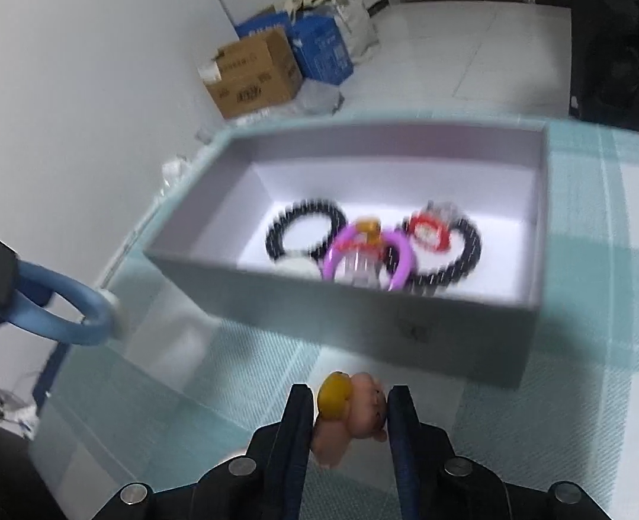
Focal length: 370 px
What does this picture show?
A gripper is holding a little figurine in front of an open box of bracelets and trinkets on a checked cloth.
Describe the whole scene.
A black gripper holds a small pink and yellow figurine above a surface covered with a teal and white checked cloth. Behind it is an open grey box with a white inside, holding dark beaded bands and some colourful rings and trinkets. Brown and blue boxes sit on the pale floor in the background.
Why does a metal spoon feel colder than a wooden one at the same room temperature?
Metal conducts heat away from your hand faster than wood does.
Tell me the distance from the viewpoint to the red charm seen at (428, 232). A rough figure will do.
7 inches, roughly.
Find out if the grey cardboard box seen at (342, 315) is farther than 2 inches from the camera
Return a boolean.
True
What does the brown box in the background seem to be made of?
Cardboard
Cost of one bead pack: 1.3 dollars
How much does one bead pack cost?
One bead pack costs 1.3 dollars.
